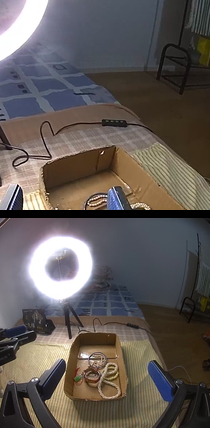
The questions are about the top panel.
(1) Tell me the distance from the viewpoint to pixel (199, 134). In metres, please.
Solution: 1.36 m
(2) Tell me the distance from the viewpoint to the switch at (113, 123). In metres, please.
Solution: 0.62 m
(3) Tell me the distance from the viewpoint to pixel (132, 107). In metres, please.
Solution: 1.54 m
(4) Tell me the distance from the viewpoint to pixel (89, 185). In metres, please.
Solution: 0.40 m
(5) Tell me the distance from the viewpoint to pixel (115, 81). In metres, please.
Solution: 1.92 m
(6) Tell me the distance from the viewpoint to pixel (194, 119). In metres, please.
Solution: 1.54 m
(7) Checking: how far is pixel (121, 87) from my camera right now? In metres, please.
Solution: 1.83 m
